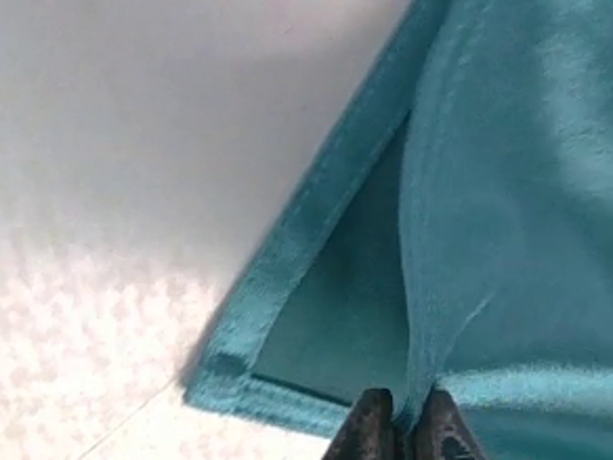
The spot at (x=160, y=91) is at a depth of thirteen centimetres.
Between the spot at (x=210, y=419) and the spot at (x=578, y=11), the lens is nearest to the spot at (x=578, y=11).
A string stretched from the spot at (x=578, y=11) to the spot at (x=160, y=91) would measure seven centimetres.
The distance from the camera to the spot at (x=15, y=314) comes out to fourteen centimetres.
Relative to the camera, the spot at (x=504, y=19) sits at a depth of fourteen centimetres.
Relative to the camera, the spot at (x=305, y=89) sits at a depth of thirteen centimetres.
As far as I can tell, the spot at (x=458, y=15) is fourteen centimetres from the camera.
